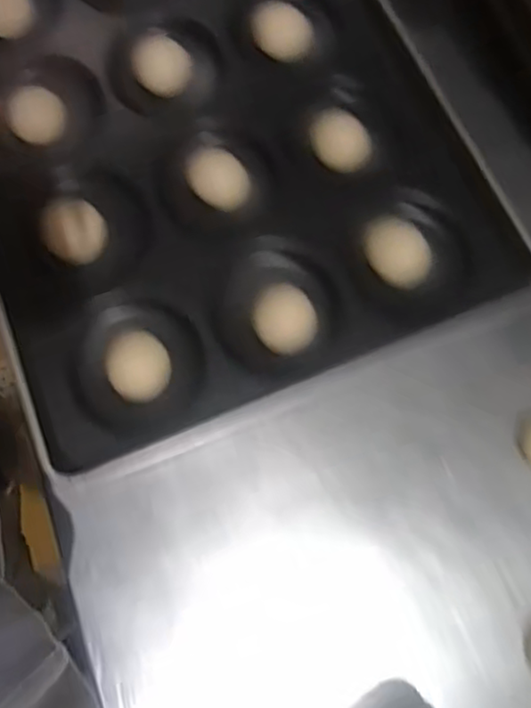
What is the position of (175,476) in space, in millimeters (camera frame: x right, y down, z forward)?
(-75, 92, 567)

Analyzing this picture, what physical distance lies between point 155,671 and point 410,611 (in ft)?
0.652

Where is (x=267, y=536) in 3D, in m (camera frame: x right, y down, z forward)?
(-0.003, 0.135, 0.575)

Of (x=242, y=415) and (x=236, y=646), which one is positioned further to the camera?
(x=236, y=646)

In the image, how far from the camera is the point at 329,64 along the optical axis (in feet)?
1.885

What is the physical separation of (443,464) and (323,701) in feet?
0.627

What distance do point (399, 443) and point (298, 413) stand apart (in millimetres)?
82

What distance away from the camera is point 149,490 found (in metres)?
0.562

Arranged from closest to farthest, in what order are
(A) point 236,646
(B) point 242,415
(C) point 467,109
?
(B) point 242,415, (A) point 236,646, (C) point 467,109

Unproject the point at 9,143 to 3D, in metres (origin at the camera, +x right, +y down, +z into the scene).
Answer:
(-0.208, -0.171, 0.510)

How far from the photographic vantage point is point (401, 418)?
584 mm

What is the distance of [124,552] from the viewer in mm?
555

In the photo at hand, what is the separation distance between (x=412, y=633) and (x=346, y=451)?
0.138 meters

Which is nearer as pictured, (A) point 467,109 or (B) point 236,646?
(B) point 236,646

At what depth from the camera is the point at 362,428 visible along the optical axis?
1.919 feet

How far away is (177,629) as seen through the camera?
556mm

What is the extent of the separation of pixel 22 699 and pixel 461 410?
411 mm

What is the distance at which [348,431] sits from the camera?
23.01 inches

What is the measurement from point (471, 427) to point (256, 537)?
19.0 centimetres

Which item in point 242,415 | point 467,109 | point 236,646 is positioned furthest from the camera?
point 467,109

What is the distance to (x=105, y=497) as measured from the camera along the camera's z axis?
1.810ft

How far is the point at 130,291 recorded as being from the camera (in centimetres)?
52.4
